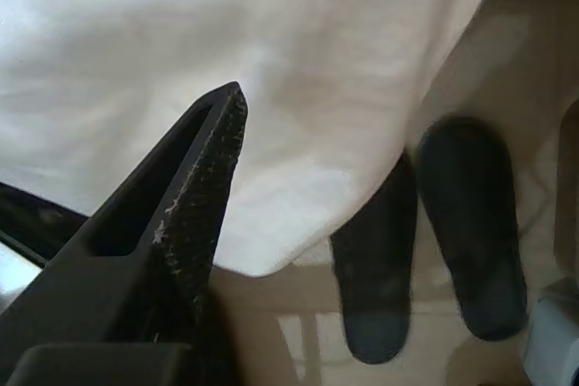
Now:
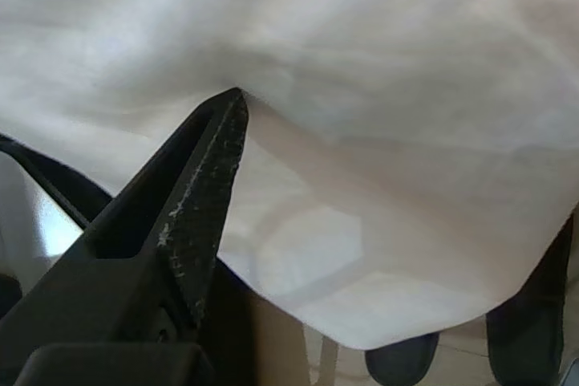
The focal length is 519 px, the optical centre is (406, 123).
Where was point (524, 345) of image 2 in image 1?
[491, 296]
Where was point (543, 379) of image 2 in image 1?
[514, 324]
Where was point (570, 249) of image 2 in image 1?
[515, 202]
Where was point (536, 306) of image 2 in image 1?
[496, 257]
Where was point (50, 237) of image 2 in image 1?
[3, 277]
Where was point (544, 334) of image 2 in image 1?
[506, 281]
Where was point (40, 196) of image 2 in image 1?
out of view
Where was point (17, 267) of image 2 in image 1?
out of view
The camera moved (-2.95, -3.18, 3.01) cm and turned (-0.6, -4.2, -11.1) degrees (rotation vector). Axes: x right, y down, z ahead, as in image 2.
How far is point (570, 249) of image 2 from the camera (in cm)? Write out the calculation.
Match in image 1: (515, 202)
Lens distortion: small
Without the rotation = (515, 202) rotated by (0.6, 4.2, 11.1) degrees = (538, 221)
Shift in x = 538 − 570 = -32 px
Pixels from centre = 538 − 406 = 132 px
Depth = (focal length × move right − pixels from centre × move ahead) / shift = (519 × (-2.95) − 132 × 3.01) / (-32) = (-1531.05 − 397.32) / (-32) = -1928.37 / (-32) = 60.3 cm
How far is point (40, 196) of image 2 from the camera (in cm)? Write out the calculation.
Match in image 1: out of view, so can't triangulate
Estimated depth ≈ 38.6 cm
